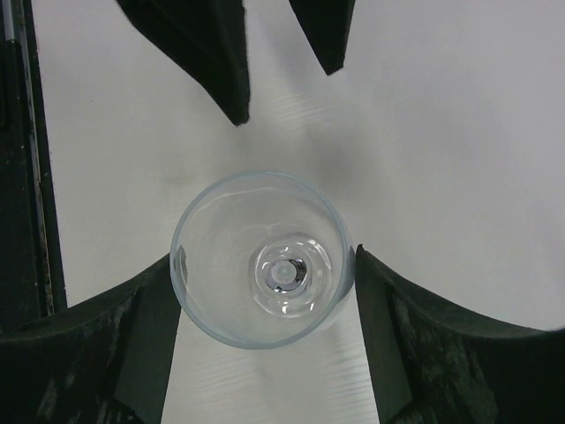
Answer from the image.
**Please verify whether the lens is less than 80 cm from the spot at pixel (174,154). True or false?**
true

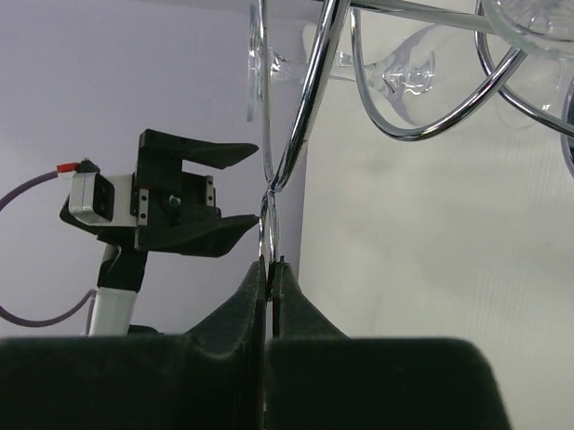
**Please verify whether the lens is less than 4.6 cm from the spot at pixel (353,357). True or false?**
true

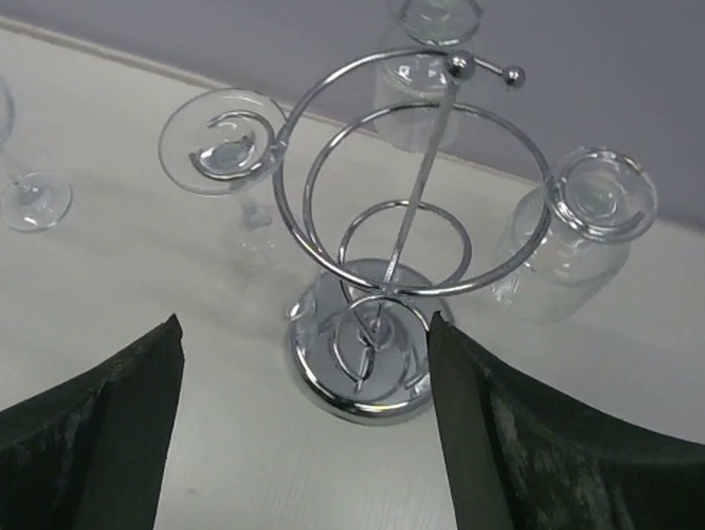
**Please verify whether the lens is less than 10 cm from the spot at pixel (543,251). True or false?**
false

